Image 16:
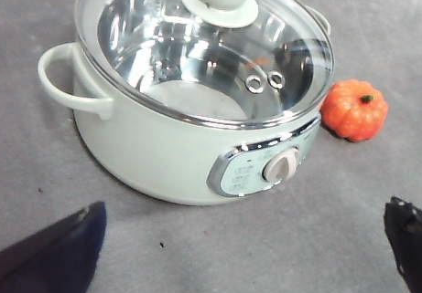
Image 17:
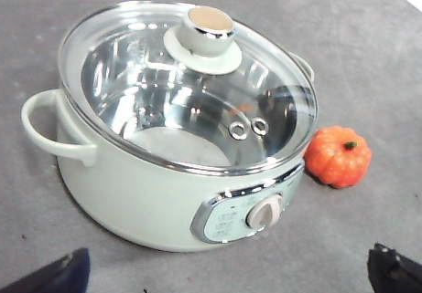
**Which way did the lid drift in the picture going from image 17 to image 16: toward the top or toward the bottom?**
toward the top

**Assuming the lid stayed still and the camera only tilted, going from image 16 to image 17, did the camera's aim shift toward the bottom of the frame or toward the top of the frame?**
toward the top of the frame

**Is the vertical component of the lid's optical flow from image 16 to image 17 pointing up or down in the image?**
down

